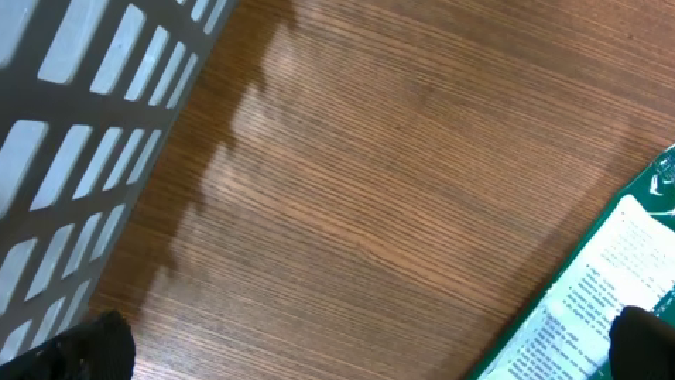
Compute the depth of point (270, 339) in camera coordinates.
26 cm
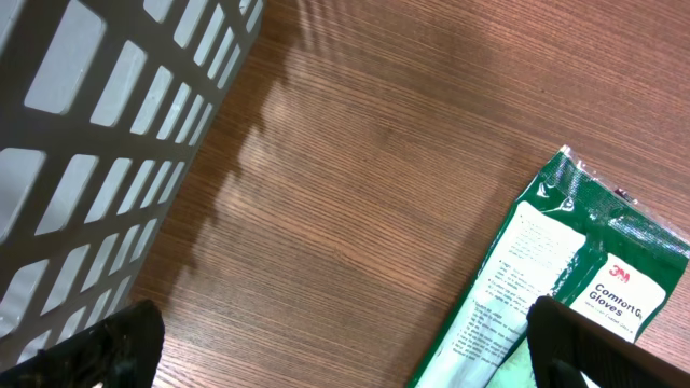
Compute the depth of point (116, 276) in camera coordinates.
21 cm
